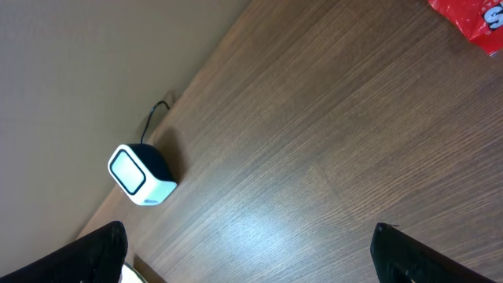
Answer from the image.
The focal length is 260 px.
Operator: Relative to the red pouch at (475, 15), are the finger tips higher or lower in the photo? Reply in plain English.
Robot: The finger tips are lower in the photo.
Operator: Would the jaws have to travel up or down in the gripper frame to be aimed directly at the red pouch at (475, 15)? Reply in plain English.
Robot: To aim directly at the red pouch at (475, 15), the end effector must shift, in its own frame, up.
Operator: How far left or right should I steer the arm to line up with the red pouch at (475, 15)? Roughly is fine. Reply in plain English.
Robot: The side offset from the fingertips to the red pouch at (475, 15) works out to 0.23 meters to the right.
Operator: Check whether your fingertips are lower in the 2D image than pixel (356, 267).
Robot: No.
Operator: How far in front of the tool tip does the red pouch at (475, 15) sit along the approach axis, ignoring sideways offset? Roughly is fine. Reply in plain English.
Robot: The forward distance from the fingertips along the gripper's pointing direction to the red pouch at (475, 15) is 0.22 meters.
